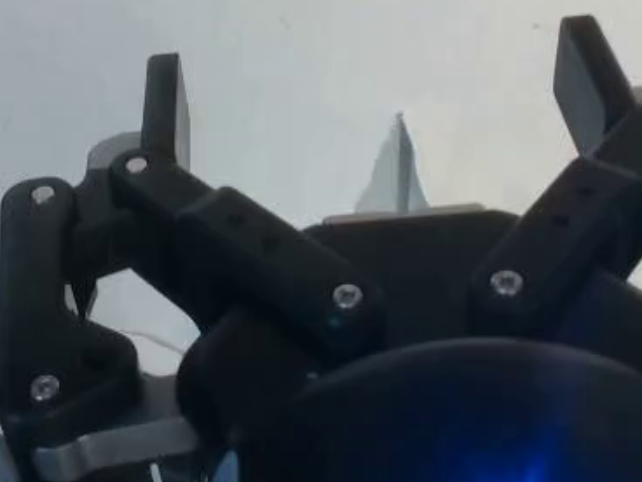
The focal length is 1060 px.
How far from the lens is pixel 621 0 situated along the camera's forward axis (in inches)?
25.25

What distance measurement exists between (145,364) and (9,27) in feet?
1.146

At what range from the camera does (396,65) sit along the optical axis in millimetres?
669

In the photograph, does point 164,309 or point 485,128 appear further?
point 164,309

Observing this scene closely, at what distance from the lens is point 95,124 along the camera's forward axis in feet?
2.281

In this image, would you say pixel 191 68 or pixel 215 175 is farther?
pixel 215 175

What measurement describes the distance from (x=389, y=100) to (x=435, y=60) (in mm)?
41

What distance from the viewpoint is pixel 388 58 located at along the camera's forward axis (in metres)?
0.664

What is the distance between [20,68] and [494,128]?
31.2cm

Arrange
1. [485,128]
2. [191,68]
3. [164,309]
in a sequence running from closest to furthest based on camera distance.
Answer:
[191,68]
[485,128]
[164,309]

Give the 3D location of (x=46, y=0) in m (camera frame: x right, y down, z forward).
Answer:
(-0.163, -0.143, 0.619)

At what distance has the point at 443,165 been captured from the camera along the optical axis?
2.418 ft

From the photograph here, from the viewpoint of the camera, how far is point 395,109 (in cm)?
69.7

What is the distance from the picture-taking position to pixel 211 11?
2.072 feet

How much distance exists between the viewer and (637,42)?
665mm

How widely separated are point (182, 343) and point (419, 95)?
31.1cm

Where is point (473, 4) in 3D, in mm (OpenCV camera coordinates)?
(90, -141, 637)

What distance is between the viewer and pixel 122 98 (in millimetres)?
679

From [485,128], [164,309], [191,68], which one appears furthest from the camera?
[164,309]

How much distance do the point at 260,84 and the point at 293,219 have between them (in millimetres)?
127

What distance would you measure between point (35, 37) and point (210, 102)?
118 millimetres

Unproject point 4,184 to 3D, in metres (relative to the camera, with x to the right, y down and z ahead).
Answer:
(-0.223, -0.040, 0.734)
